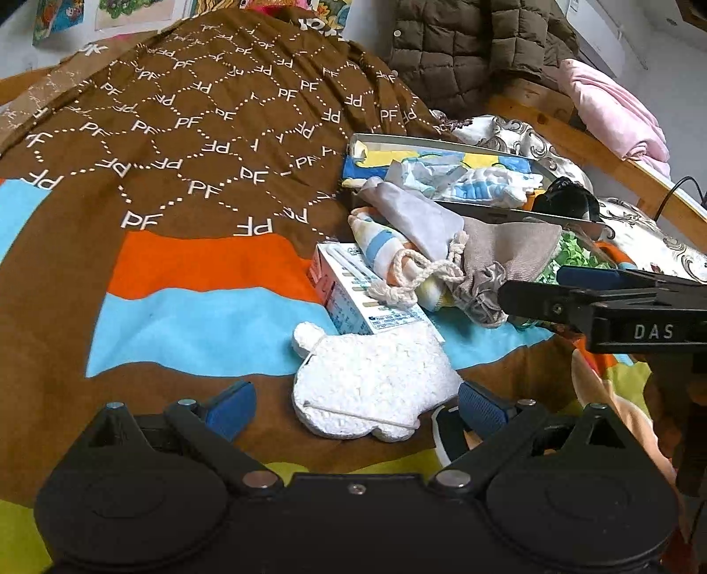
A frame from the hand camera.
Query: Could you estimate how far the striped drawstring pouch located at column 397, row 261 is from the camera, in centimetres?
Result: 24.2cm
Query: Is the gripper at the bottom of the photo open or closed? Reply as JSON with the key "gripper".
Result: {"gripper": "open"}
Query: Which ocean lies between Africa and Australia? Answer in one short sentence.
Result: The Indian Ocean lies between Africa and Australia.
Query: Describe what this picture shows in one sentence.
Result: A black gripper with blue pads faces a bed with a brown, blue and orange patterned cover, on which lie a lumpy white piece, a box, some small cloth bags and a tray of items, with a brown puffer jacket behind.
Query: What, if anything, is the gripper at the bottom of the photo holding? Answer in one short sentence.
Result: It doesn't appear to be holding anything.
